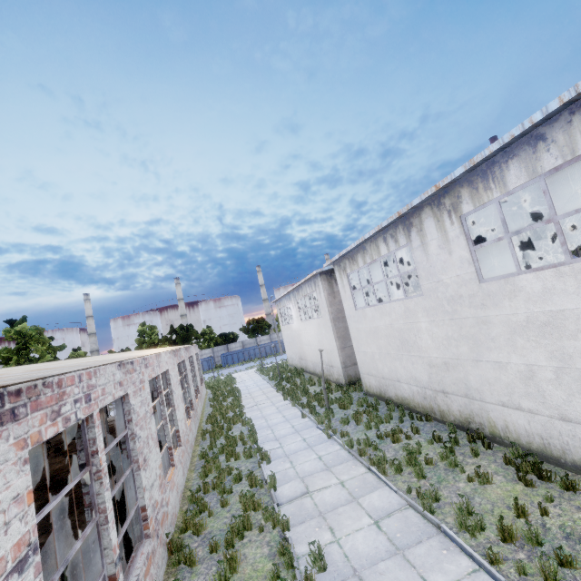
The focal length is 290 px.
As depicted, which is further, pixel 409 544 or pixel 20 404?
pixel 409 544

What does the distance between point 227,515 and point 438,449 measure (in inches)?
268

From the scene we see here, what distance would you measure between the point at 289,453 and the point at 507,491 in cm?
718

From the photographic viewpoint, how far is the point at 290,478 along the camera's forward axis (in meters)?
9.65

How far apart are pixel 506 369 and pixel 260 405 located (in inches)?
607

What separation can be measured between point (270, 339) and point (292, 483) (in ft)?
167

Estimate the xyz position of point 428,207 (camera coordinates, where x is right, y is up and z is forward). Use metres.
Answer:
(4.64, 2.80, 9.80)

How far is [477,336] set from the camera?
887 centimetres

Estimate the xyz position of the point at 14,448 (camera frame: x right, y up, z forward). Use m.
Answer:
(-2.85, -1.64, 3.00)

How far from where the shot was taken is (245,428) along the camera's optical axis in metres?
15.7

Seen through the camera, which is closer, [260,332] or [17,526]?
[17,526]

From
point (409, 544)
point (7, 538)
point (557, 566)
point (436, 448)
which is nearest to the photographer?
point (7, 538)

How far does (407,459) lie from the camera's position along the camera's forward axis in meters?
8.82

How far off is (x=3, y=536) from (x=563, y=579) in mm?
7529

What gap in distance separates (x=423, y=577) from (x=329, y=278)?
53.7 ft

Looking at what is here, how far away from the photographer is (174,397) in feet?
40.4

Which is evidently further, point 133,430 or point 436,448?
point 436,448

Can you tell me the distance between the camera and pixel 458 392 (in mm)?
10023

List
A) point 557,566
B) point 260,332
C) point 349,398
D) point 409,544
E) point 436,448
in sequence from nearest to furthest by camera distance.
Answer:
1. point 557,566
2. point 409,544
3. point 436,448
4. point 349,398
5. point 260,332

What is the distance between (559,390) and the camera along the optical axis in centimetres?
696

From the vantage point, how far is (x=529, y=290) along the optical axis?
7191 mm

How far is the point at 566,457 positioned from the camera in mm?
7090

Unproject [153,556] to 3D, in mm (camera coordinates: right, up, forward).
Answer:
(-2976, -5784, 6328)
